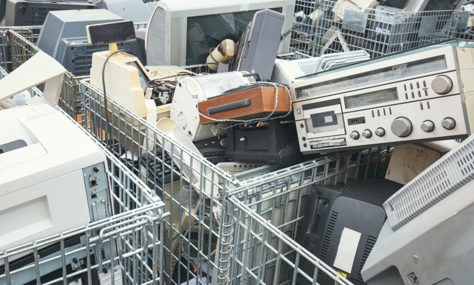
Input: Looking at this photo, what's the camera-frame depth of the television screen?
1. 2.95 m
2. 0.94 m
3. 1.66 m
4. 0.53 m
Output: 1
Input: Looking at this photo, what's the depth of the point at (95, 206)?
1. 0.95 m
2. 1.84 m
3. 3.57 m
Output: 2
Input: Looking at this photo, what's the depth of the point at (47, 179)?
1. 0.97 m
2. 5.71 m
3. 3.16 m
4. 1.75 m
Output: 4
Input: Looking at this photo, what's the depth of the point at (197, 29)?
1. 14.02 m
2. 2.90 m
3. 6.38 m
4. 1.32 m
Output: 2
